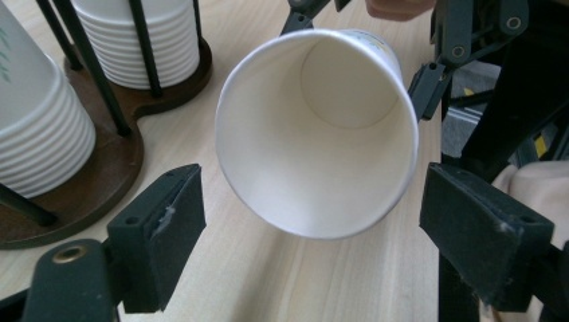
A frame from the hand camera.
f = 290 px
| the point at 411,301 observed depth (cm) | 16.3 |
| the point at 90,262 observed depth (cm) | 5.7 |
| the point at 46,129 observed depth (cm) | 13.7 |
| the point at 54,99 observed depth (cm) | 13.7 |
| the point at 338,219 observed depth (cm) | 11.2 |
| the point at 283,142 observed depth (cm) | 13.5 |
